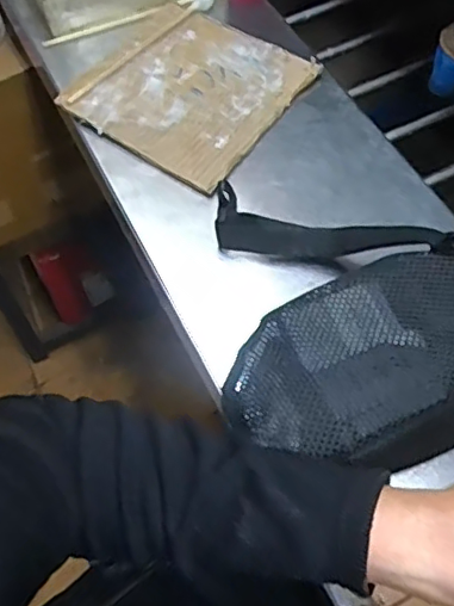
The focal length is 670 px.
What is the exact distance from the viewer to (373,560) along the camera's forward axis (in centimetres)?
26.2

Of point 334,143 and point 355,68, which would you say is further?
point 355,68

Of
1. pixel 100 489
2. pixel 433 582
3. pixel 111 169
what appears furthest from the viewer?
pixel 111 169

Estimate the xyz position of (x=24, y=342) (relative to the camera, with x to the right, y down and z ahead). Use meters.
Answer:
(-0.410, 0.080, 1.365)

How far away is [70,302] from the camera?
132.1cm

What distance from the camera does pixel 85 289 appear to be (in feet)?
4.303

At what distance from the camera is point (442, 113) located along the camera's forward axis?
0.662 meters

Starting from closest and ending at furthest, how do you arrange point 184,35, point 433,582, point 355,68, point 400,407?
point 433,582 → point 400,407 → point 184,35 → point 355,68

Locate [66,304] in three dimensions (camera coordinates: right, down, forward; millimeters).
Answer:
(-316, 3, 1320)

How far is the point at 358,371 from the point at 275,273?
0.160 m

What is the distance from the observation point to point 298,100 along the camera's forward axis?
2.006ft

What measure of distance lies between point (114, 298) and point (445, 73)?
2.869 feet

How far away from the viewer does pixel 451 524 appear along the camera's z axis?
0.843 ft

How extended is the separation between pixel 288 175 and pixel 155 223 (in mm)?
124

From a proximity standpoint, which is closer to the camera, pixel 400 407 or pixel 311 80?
pixel 400 407

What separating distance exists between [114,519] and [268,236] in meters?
0.274

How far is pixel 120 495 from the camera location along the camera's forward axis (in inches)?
12.32

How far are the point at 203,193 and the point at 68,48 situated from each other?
254 millimetres

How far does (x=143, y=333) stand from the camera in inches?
54.43

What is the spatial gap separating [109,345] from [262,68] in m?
0.859

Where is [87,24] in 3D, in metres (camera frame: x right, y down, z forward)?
(-0.140, -0.281, 0.662)

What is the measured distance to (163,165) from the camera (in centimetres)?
58.1

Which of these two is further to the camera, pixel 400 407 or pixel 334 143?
pixel 334 143
